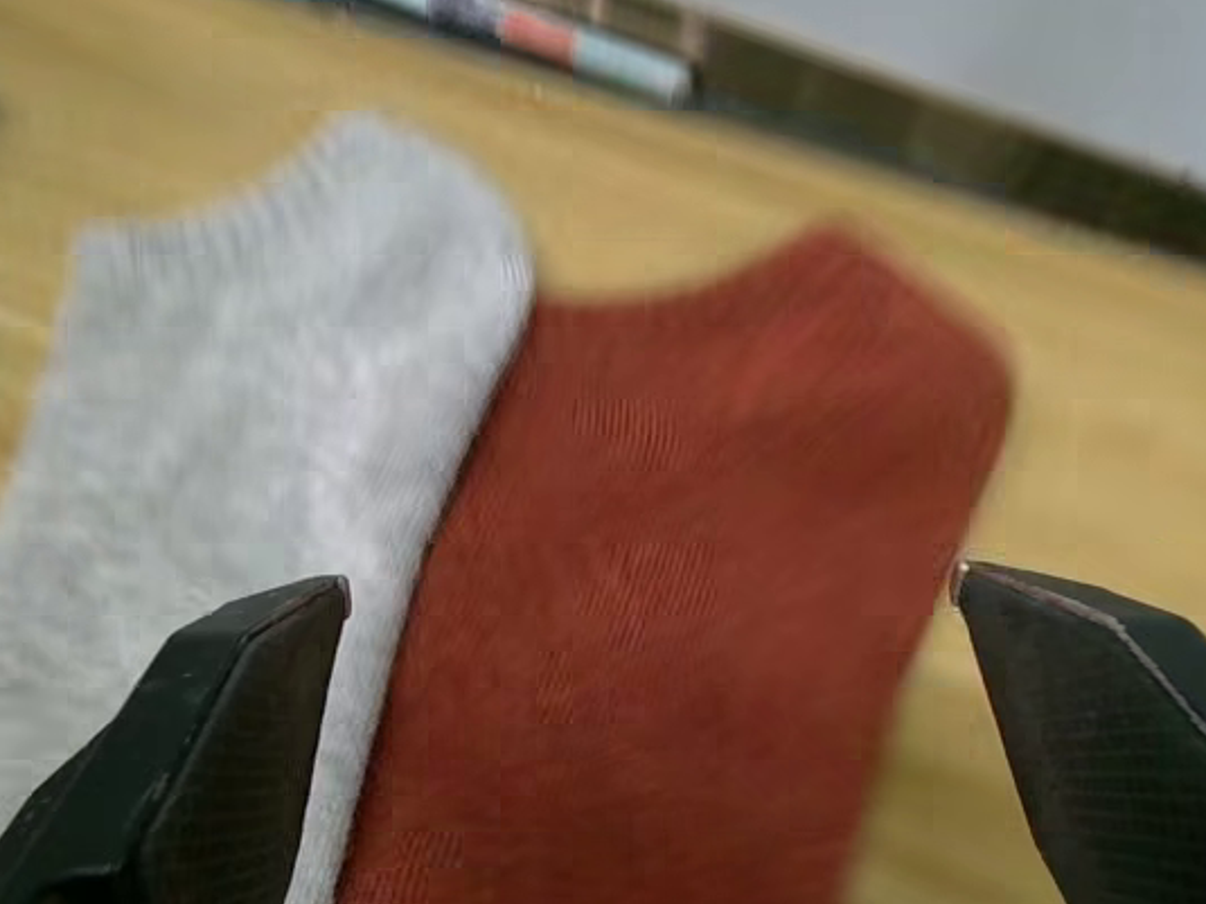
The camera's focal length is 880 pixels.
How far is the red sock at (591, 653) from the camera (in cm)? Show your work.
Real size ≈ 8.4 cm
Endpoints: (418, 594), (877, 751)
Size in pixels = sqrt((877 - 418)^2 + (751 - 594)^2) = 485 px
Distance = focal length * real size / size in pixels = 880 * 8.4 / 485 = 15.2 cm
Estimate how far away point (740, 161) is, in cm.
20.4
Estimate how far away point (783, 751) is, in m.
0.149
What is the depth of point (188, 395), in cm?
16.8
